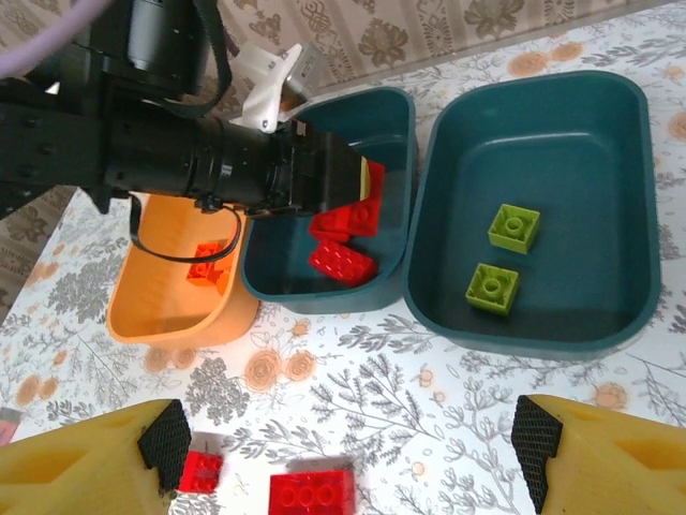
To drag a selection box from the center of the red lego at (325, 493) to the center of the light green brick at (512, 231) in top-origin pixel coordinates, would the y displacement be negative or positive? negative
Splitting the image down the middle and listing items per half, on which half's list, left or right, does the light green brick at (512, 231) appear? right
Which edge should a side-to-side scan start from, left or right, if the red lego at (325, 493) is meant to come after the light green brick at (512, 231)? right
If the image is read out row by row starting from the top, is the red lego at (325, 493) reached before the light green brick at (512, 231)? no
